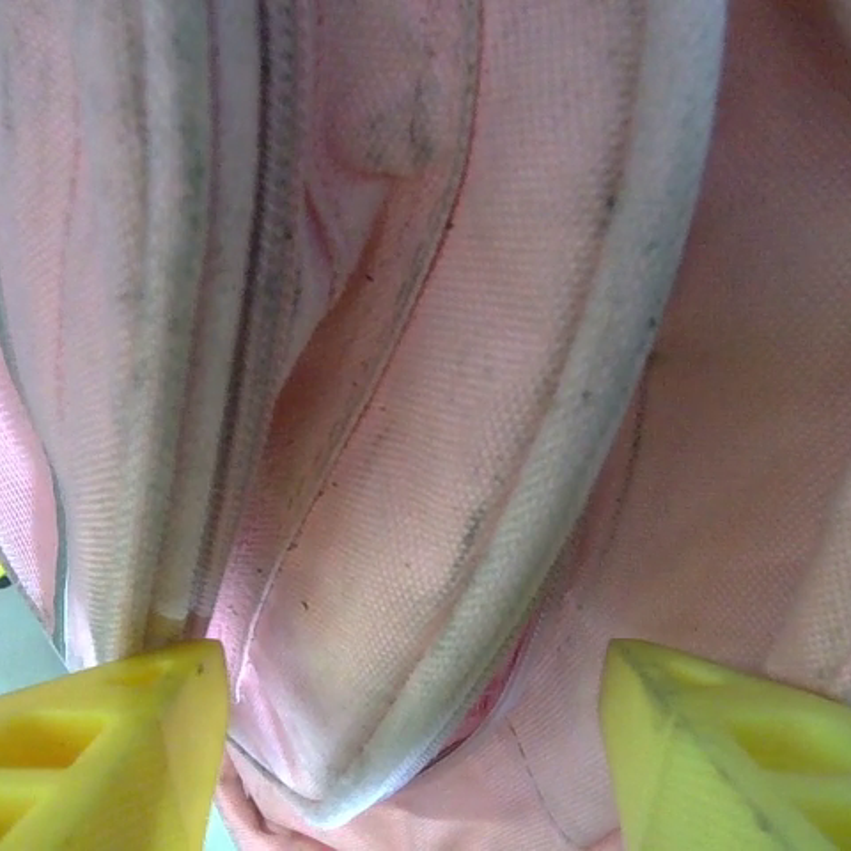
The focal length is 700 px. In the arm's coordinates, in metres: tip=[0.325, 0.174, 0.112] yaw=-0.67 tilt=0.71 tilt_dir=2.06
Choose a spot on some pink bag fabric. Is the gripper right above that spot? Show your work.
Pink bag fabric: pixel (571, 438)
Going straight down, the gripper lands at: (414, 674)
Gap right in the image ≈ 0.017 m
Gap up in the image ≈ 0.034 m
Image right, in the arm's axes = (cos(yaw), sin(yaw)) = (cos(-0.67), sin(-0.67)) = (0.784, -0.621)
Image up, in the arm's axes = (-sin(yaw), cos(yaw)) = (0.621, 0.784)
Move = gap right · image right + gap up · image up = 0.017 · (0.784, -0.621) + 0.034 · (0.621, 0.784) = (0.034, 0.016) m
Goal = tip + move = (0.325, 0.174) + (0.034, 0.016) = (0.359, 0.190) m
Length of the move = √(0.034² + 0.016²) = 0.038 m
Lined up (within 0.02 m)? 0.038 ≥ 0.02, so no
